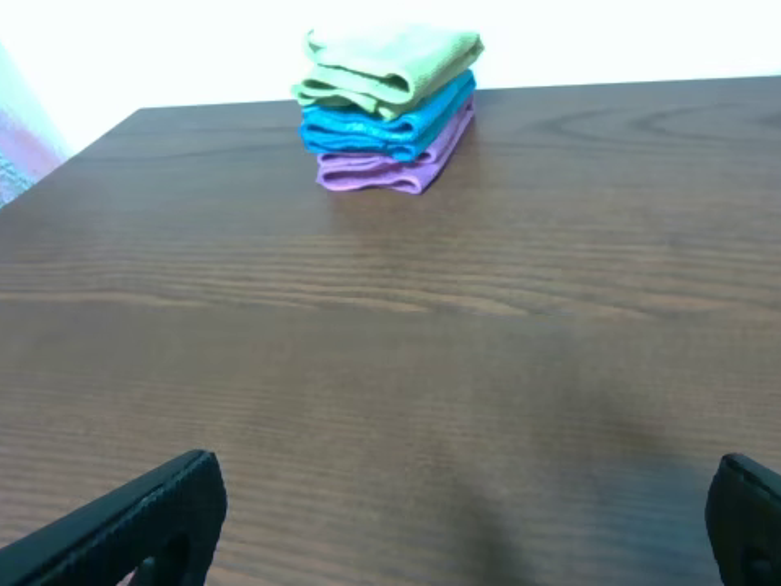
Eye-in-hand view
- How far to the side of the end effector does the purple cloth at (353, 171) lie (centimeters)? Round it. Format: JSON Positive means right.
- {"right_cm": -9}
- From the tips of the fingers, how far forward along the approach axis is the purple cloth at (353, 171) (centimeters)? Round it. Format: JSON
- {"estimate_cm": 38}
